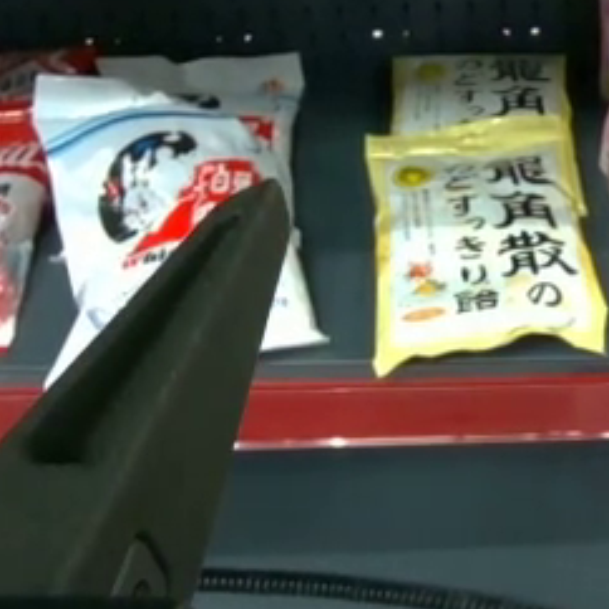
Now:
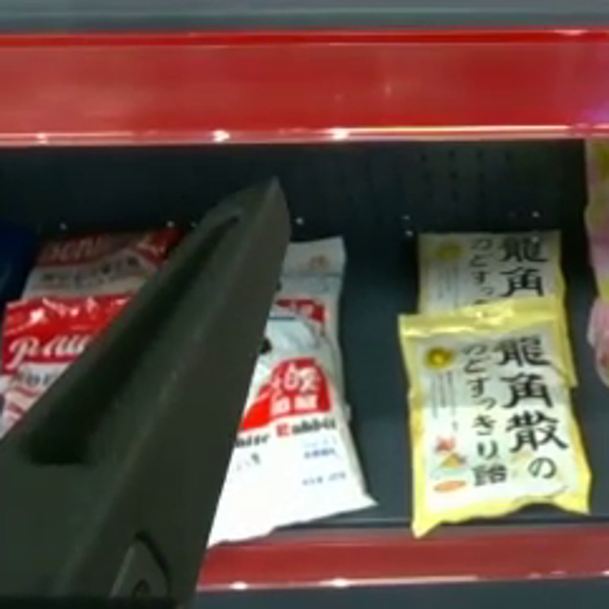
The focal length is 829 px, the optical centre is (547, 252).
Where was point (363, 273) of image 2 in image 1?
[325, 104]
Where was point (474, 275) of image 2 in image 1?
[460, 94]
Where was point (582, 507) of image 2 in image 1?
[596, 343]
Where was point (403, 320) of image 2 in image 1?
[371, 141]
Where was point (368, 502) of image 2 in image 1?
[318, 337]
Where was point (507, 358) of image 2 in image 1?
[499, 176]
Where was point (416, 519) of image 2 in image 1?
[379, 355]
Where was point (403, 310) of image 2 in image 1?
[372, 131]
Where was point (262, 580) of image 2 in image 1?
hidden
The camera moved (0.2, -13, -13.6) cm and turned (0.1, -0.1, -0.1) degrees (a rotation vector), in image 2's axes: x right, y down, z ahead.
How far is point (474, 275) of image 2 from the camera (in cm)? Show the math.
Same point in image 1: (460, 94)
Lens distortion: small
With the camera's turn undone = (460, 94) rotated by (-0.1, 0.1, 0.1) degrees = (462, 95)
Disparity in y = 95 - 275 = -180 px
Pixels from centre = 95 - 252 = -157 px
Depth = (focal length * move down - pixels from centre * move ahead) / disparity = (829 * (-13) - (-157) * (-13.6)) / (-180) = (-10777 - 2135.2) / (-180) = -12912.2 / (-180) = 71.7 cm
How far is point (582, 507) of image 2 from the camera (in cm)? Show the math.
Same point in image 1: (596, 343)
Lens distortion: small
With the camera's turn undone = (596, 343) rotated by (-0.1, 0.1, 0.1) degrees = (597, 345)
Disparity in y = 345 - 507 = -162 px
Pixels from centre = 345 - 252 = 93 px
Depth = (focal length * move down - pixels from centre * move ahead) / disparity = (829 * (-13) - 93 * (-13.6)) / (-162) = (-10777 - (-1264.8)) / (-162) = -9512.2 / (-162) = 58.7 cm
